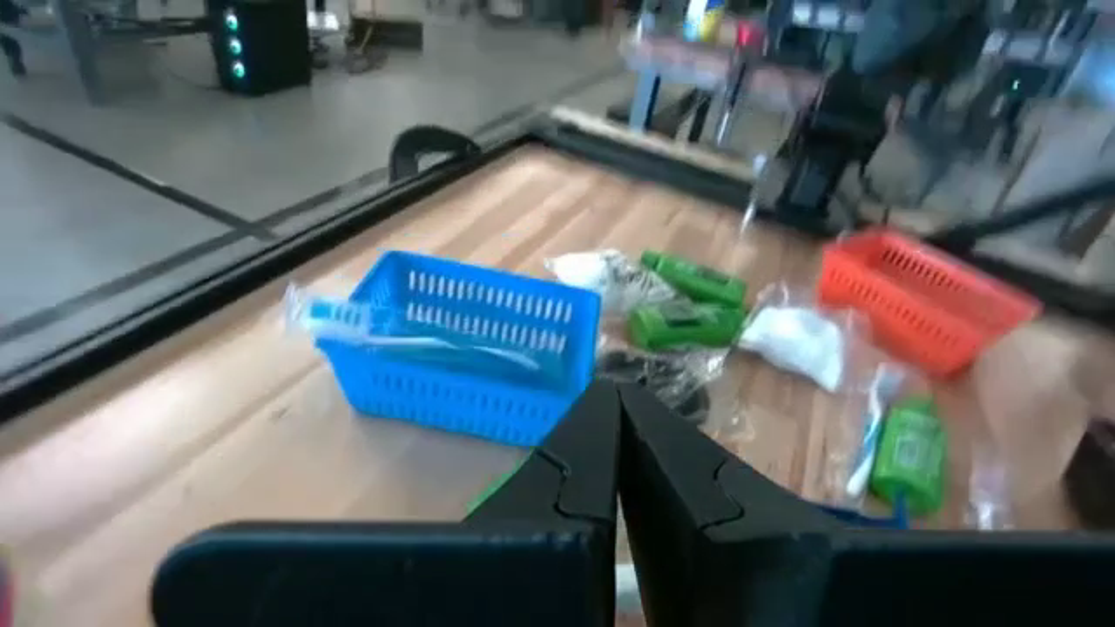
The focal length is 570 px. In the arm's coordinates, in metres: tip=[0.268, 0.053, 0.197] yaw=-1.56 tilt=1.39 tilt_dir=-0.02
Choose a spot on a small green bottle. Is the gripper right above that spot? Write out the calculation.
Small green bottle: at (694, 279)
Spot straight below the gripper: below the picture
Gap right in the picture ≈ 0.132 m
Gap up in the picture ≈ 0.360 m
Picture right, in the arm's axes = (cos(yaw), sin(yaw)) = (cos(-1.56), sin(-1.56)) = (0.011, -1.000)
Picture up, in the arm's axes = (-sin(yaw), cos(yaw)) = (1.000, 0.011)
Move = gap right × picture right + gap up × picture up = 0.132 × (0.011, -1.000) + 0.360 × (1.000, 0.011) = (0.361, -0.128) m
Target = tip + move = (0.268, 0.053) + (0.361, -0.128) = (0.629, -0.075) m
Distance to move = √(0.361² + (-0.128)²) = 0.383 m
Lined up (within 0.02 m)? 0.383 ≥ 0.02, so no
